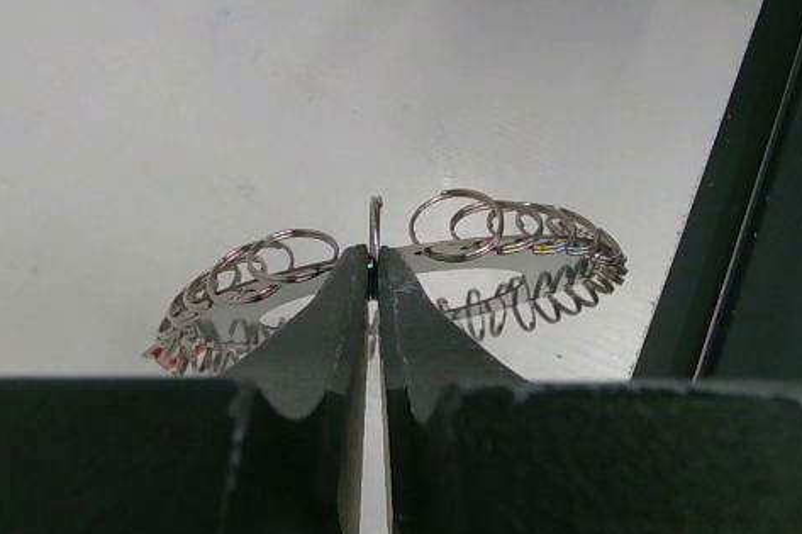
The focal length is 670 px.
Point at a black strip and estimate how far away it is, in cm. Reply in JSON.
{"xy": [684, 311], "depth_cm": 35.9}
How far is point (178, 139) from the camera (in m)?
0.38
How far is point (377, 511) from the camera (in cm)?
31.3
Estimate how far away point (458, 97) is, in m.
0.39
